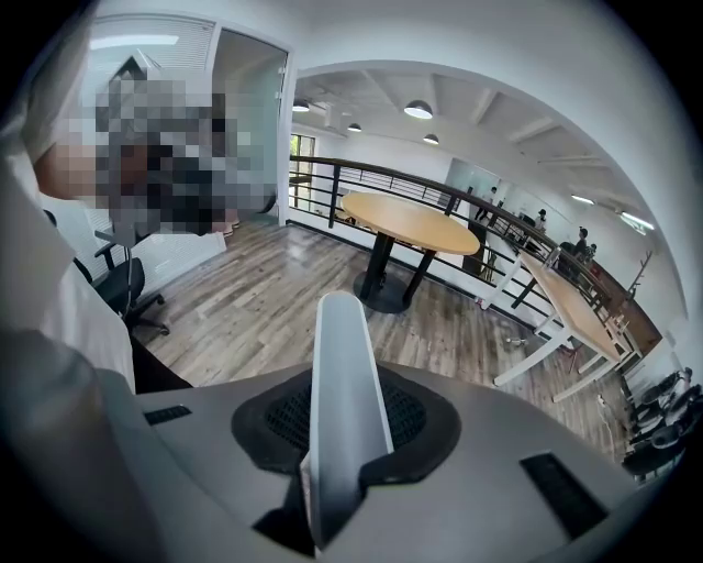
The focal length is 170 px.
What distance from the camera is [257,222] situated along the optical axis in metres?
2.308

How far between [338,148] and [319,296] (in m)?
7.299

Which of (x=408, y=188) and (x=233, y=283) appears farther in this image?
(x=408, y=188)

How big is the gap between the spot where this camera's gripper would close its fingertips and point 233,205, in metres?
0.137

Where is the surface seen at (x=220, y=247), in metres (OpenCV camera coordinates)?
(-1.456, -0.352, 1.591)

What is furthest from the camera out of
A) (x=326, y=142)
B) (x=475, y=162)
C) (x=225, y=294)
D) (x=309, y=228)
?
(x=326, y=142)

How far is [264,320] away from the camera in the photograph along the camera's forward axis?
1.108m

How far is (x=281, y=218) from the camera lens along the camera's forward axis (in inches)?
89.12

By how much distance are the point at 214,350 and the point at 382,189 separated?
2.084m

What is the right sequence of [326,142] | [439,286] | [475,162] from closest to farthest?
[439,286] → [475,162] → [326,142]

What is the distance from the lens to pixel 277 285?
1.393 m

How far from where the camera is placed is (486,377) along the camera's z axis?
3.133 feet

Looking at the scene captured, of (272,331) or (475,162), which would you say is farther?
(475,162)

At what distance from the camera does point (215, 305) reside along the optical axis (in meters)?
1.108

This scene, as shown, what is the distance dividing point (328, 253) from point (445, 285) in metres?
1.402

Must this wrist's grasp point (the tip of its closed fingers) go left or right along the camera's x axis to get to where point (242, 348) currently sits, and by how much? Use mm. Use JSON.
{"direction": "left", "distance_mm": 680}

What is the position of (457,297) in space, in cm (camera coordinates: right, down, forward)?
(119.5, 20.3, 163.9)

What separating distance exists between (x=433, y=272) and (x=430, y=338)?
2.906 ft

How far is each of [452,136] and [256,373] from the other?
7.706 m

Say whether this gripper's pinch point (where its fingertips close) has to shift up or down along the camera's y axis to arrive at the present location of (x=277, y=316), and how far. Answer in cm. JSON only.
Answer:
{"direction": "down", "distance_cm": 22.1}

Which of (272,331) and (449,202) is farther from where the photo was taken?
(449,202)

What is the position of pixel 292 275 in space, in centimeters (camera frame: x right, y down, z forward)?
(-53.2, -3.4, 152.4)

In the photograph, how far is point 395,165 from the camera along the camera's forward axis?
5.612 meters

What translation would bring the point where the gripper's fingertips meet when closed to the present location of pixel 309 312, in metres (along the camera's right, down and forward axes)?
(-0.296, 0.203, 1.123)

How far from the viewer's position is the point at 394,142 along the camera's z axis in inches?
201.40

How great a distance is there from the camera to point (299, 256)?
5.801 feet

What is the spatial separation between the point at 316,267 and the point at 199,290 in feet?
3.708
